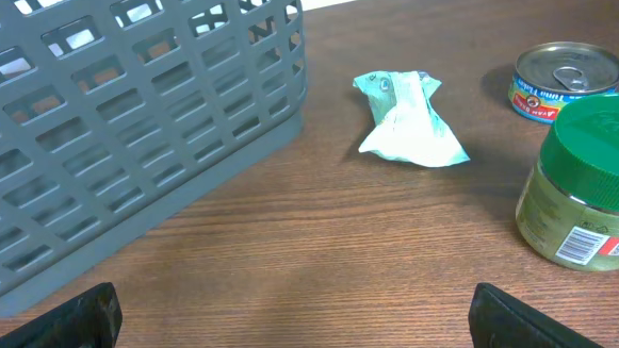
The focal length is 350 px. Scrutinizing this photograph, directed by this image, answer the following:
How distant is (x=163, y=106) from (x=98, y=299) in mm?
175

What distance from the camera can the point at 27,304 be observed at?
0.26m

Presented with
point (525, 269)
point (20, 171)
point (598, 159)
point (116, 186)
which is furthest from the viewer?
point (116, 186)

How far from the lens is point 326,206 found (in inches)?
11.08

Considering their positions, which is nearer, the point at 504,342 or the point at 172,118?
the point at 504,342

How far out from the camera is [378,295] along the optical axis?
0.741ft

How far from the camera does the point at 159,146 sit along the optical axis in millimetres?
254

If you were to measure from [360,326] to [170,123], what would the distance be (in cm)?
18.7

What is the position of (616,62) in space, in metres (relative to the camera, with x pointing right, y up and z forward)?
(0.248, 0.091, 0.287)

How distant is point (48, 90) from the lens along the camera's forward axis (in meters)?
0.34

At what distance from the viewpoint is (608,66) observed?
0.29 meters

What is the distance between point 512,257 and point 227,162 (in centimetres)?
23.0

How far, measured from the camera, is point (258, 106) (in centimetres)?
28.3

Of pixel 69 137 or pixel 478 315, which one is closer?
pixel 478 315

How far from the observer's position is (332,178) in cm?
30.2

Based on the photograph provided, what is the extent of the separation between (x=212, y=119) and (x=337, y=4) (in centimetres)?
38.4

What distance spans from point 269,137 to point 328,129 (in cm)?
6.3

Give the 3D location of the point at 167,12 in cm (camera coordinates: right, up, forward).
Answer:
(-8.3, 9.5, 19.8)

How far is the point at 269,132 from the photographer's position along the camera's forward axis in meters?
0.32

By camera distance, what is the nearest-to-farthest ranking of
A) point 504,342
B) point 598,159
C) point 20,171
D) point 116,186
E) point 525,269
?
point 504,342 < point 598,159 < point 20,171 < point 525,269 < point 116,186

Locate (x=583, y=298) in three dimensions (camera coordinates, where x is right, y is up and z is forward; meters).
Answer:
(0.158, -0.072, 0.204)

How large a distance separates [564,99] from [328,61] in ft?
0.82

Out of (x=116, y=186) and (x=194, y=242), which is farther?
(x=194, y=242)
